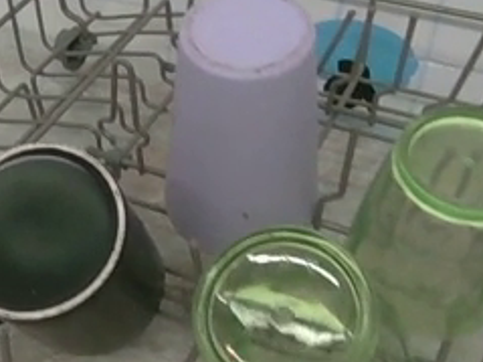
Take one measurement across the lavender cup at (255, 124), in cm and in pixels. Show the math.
Actual size ≈ 6.9 cm
Edge pixels: (172, 122), (318, 127)
Size in the image = √((318 − 172)² + (127 − 122)²) = 146 px
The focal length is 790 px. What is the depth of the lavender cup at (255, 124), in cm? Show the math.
Depth = focal length × actual size ÷ size in the image = 790 × 6.9 ÷ 146 = 37.3 cm
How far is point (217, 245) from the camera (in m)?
0.409
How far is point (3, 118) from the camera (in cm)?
60.1
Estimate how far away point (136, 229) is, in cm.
35.2
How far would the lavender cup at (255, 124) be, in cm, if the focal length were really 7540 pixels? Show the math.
Depth = focal length × actual size ÷ size in the image = 7540 × 6.9 ÷ 146 = 356.3 cm
